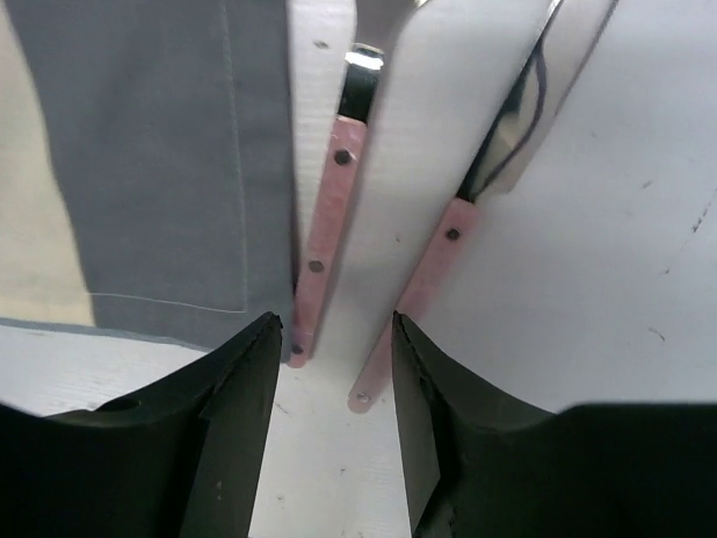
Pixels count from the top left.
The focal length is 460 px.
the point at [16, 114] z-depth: 171 millimeters
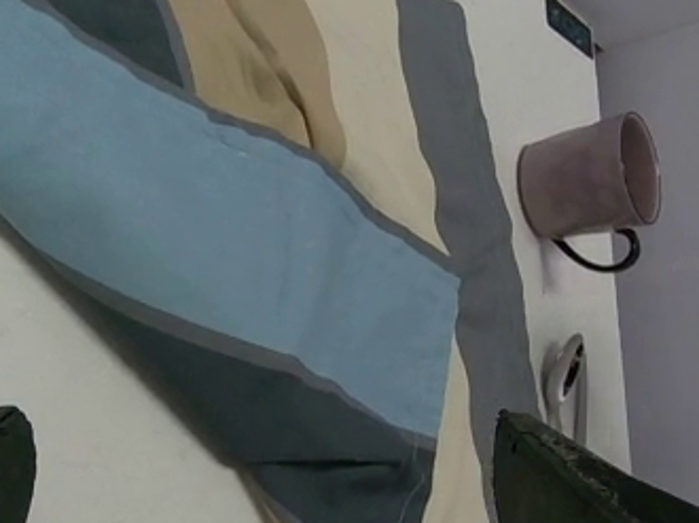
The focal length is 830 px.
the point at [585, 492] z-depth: 102 millimeters
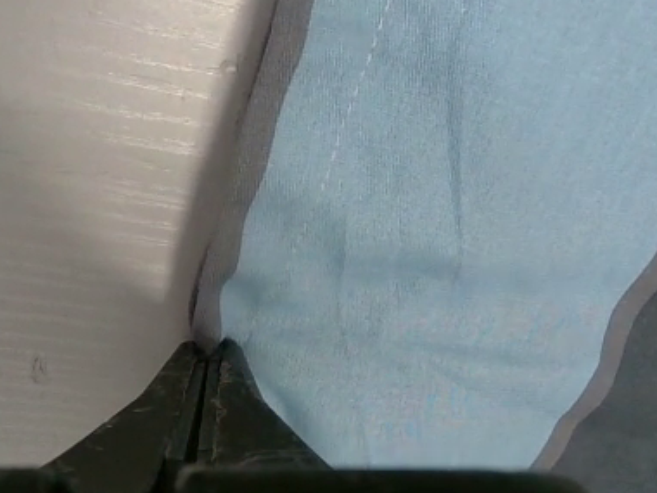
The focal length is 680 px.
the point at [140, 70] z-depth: 115 millimeters
